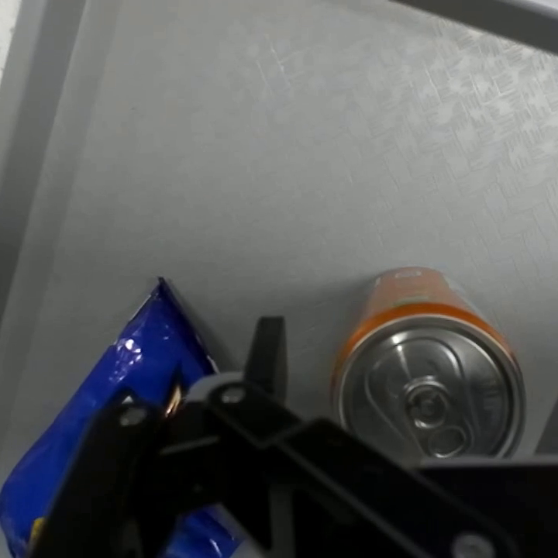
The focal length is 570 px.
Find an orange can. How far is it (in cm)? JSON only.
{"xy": [425, 378], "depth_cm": 15.9}
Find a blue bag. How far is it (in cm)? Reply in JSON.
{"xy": [156, 349], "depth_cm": 25.0}
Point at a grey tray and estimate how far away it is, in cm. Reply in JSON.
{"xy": [253, 148], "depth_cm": 26.0}
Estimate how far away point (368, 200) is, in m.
0.257
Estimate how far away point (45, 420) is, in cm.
28.9
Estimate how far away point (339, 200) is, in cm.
25.9
